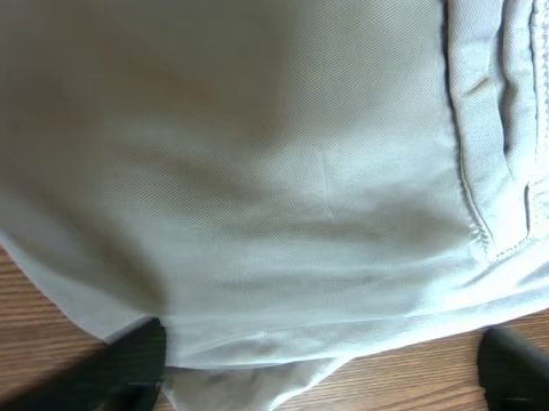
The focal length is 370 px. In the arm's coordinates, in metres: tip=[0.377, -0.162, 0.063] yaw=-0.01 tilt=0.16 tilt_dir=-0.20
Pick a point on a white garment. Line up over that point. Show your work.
White garment: at (271, 172)
Where the gripper would land: (297, 211)
Offset right in the image ≈ -0.010 m
Offset up in the image ≈ 0.018 m
Image right, in the arm's axes = (cos(yaw), sin(yaw)) = (cos(-0.01), sin(-0.01)) = (1.000, -0.010)
Image up, in the arm's axes = (-sin(yaw), cos(yaw)) = (0.010, 1.000)
Move = offset right * image right + offset up * image up = -0.010 * (1.000, -0.010) + 0.018 * (0.010, 1.000) = (-0.010, 0.018) m
Goal = tip + move = (0.377, -0.162) + (-0.010, 0.018) = (0.367, -0.144) m
Length of the move = sqrt((-0.010)^2 + 0.018^2) = 0.021 m
Already lined up (within 0.02 m)? 0.021 >= 0.02, so no
